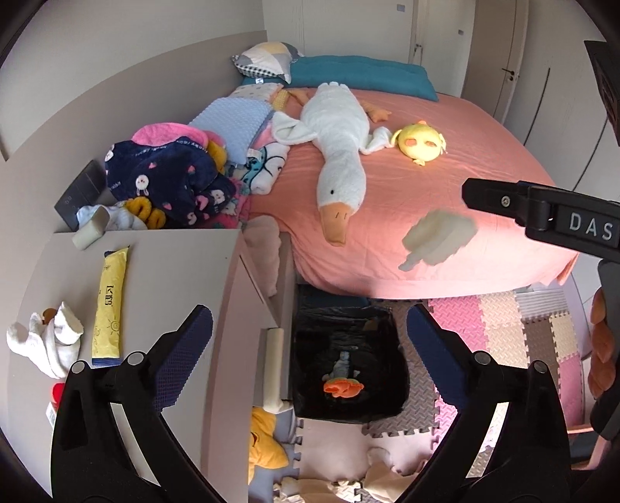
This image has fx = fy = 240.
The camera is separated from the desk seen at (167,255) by 24.6 cm.
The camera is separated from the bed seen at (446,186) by 74.6 cm.
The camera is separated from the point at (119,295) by 20.3 cm.
